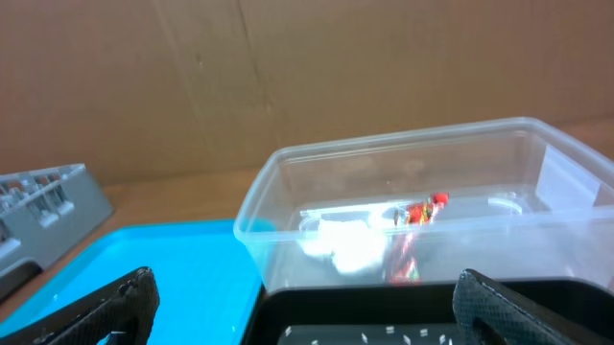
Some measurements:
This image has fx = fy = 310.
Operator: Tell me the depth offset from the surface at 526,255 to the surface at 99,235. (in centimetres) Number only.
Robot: 29.5
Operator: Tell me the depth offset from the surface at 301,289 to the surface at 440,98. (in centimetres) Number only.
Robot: 27.8
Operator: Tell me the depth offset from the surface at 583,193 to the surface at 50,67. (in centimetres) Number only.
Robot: 33.6
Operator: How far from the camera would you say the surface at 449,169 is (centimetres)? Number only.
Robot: 39.6
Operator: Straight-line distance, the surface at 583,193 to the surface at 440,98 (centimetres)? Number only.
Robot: 31.8
